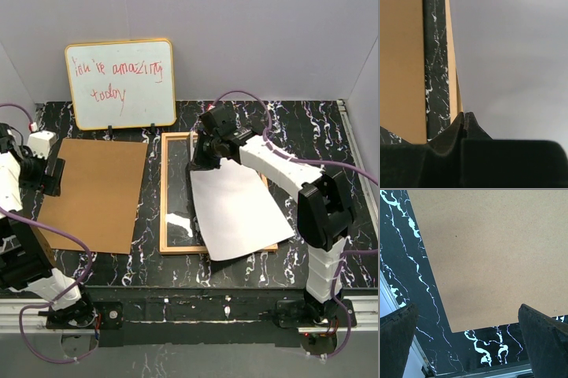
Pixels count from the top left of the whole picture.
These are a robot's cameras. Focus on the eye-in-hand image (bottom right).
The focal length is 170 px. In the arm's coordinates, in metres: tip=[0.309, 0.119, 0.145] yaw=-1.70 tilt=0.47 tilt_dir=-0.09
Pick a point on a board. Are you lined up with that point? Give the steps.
Board: pixel (526, 252)
Spot straight below the gripper: (470, 265)
Gap right in the image ≈ 0.085 m
Gap up in the image ≈ 0.020 m
Image right, in the arm's axes = (cos(yaw), sin(yaw)) = (cos(-1.70), sin(-1.70)) = (-0.129, -0.992)
Image up, in the arm's axes = (-sin(yaw), cos(yaw)) = (0.992, -0.129)
Move = gap right · image right + gap up · image up = 0.085 · (-0.129, -0.992) + 0.020 · (0.992, -0.129) = (0.009, -0.087) m
Target = tip + move = (0.309, 0.119) + (0.009, -0.087) = (0.318, 0.032) m
Length of the move = √(0.009² + (-0.087)²) = 0.087 m
Lined up (within 0.02 m)? 0.087 ≥ 0.02, so no
